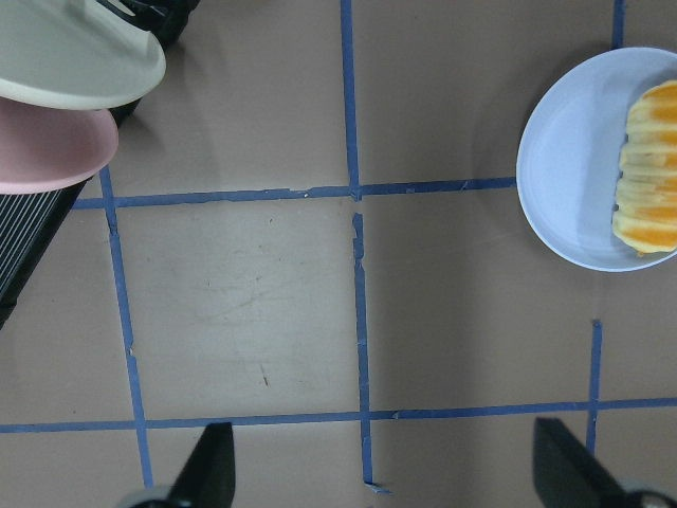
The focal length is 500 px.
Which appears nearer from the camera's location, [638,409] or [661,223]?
[661,223]

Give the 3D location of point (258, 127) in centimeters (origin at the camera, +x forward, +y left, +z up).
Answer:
(46.5, 8.3, 11.8)

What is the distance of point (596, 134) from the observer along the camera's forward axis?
0.460 m

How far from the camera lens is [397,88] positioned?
1.494 ft

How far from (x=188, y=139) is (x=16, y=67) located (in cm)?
17.0

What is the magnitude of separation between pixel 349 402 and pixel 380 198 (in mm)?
223

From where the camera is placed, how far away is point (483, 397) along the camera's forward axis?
1.742 ft

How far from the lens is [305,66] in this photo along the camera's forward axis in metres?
0.451

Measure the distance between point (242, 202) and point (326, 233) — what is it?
0.284 ft

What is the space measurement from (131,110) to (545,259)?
423mm

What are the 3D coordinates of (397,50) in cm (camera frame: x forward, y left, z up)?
(44.7, -4.5, 18.3)

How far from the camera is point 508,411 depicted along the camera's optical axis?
0.533 meters

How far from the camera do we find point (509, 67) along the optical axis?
1.474 ft

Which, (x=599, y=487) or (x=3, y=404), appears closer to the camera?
(x=599, y=487)

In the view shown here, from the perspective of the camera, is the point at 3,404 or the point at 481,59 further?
the point at 3,404

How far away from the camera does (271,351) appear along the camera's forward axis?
0.521 meters

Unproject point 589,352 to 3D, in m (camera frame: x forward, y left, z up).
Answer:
(0.518, -0.254, -0.105)

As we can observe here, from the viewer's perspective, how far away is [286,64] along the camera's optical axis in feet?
1.479

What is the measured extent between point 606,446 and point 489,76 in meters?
0.416

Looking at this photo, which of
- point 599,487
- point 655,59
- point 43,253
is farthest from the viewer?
point 43,253

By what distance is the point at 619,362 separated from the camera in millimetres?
521

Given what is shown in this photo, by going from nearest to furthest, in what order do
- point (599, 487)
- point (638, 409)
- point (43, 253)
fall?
1. point (599, 487)
2. point (43, 253)
3. point (638, 409)

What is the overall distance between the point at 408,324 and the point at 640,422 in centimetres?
28.0
